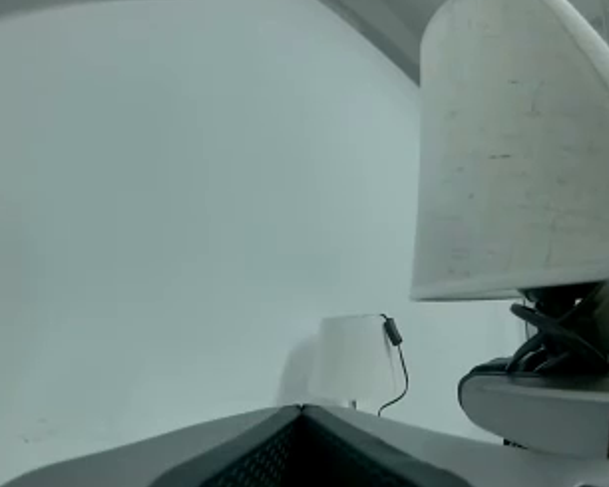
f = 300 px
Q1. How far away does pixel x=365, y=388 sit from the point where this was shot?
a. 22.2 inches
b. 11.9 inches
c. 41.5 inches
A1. a. 22.2 inches

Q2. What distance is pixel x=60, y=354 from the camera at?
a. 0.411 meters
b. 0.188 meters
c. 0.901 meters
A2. a. 0.411 meters

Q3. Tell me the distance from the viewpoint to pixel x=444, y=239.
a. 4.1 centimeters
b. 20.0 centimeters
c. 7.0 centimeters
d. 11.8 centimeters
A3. d. 11.8 centimeters

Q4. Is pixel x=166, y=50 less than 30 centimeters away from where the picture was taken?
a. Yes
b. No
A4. b. No

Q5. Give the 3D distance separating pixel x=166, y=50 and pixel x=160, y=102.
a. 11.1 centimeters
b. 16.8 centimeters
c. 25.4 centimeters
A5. b. 16.8 centimeters

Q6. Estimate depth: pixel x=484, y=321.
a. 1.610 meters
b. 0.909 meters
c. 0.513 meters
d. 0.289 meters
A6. a. 1.610 meters

